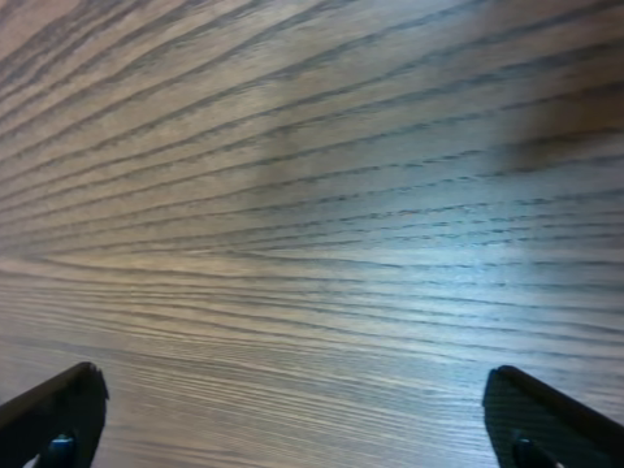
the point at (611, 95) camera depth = 9.9 centimeters
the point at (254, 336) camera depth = 19.8 centimeters
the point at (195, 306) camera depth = 20.1 centimeters
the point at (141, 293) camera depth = 21.0 centimeters
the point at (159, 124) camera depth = 14.7 centimeters
